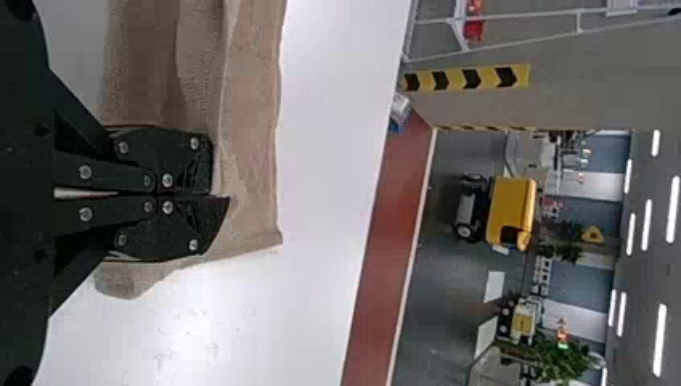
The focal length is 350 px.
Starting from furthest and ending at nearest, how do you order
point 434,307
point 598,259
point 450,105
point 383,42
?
point 598,259 → point 434,307 → point 450,105 → point 383,42

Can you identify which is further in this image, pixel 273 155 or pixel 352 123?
pixel 352 123

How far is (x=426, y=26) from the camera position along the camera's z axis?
2204 millimetres

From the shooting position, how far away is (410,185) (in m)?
2.839

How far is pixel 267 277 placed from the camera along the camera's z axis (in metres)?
0.392

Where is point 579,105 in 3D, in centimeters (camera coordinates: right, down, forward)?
(136.0, -50.2, 201.5)

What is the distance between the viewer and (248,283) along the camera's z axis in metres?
0.370

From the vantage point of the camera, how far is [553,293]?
1286.2 cm

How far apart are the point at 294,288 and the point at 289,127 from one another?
19.5 cm

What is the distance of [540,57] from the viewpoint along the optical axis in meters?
1.834

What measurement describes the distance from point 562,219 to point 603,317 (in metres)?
3.586

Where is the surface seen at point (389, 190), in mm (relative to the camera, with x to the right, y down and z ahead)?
(316, -7, 2532)

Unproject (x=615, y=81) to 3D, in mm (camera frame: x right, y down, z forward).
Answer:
(1344, -548, 1718)

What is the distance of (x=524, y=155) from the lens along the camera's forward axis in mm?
6209

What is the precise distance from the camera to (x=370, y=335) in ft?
8.276

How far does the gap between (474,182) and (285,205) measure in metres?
3.863

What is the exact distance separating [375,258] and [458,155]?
193.2 centimetres

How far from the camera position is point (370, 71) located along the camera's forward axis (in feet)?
1.703

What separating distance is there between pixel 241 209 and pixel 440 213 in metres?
3.374

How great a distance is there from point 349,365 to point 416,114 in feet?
6.245

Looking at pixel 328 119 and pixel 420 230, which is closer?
pixel 328 119

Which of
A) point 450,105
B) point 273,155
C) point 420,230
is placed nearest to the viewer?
point 273,155

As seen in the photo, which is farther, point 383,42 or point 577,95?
point 577,95
